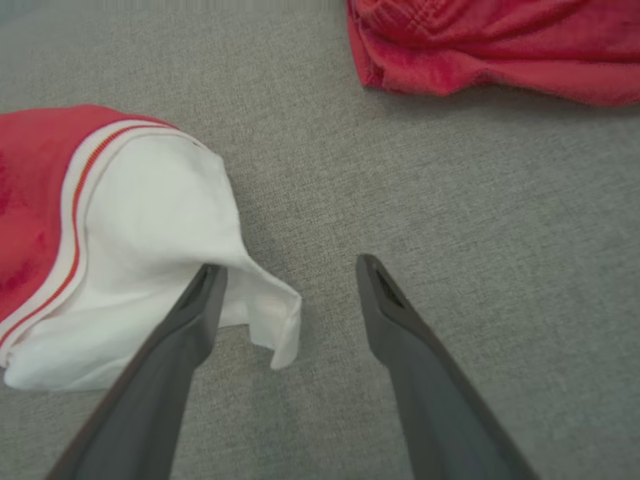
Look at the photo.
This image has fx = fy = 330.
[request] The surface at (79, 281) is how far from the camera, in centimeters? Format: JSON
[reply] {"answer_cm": 12.2}
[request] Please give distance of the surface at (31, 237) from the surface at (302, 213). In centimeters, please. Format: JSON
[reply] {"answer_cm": 12.3}
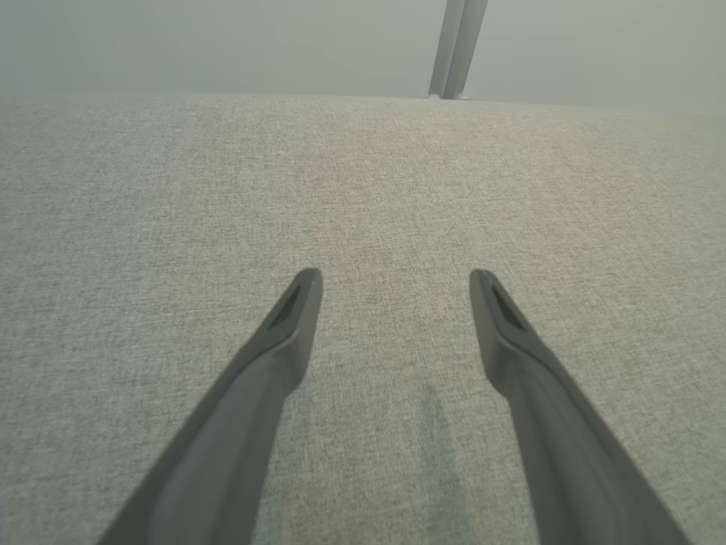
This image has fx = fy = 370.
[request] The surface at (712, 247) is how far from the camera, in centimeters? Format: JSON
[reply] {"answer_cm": 21.2}
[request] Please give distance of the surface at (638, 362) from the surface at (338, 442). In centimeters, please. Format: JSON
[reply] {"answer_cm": 13.2}
